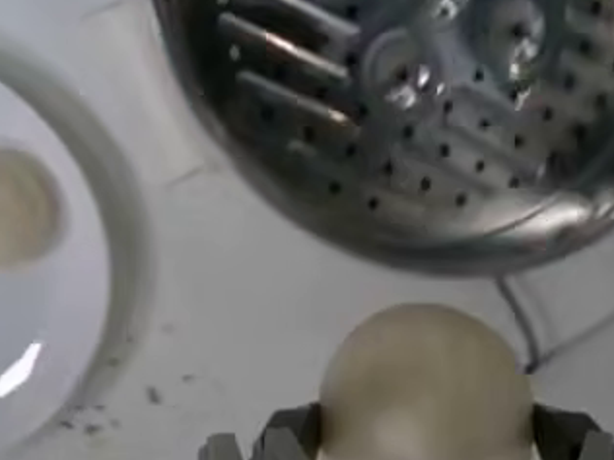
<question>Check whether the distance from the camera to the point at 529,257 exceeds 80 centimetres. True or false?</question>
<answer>false</answer>
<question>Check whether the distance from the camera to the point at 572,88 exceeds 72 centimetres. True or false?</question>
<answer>false</answer>
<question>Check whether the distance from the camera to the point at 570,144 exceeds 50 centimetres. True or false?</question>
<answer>false</answer>
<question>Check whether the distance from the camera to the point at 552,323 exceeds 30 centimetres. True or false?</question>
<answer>true</answer>
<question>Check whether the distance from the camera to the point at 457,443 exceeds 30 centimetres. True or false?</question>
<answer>false</answer>
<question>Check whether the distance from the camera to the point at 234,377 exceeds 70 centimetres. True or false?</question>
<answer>false</answer>
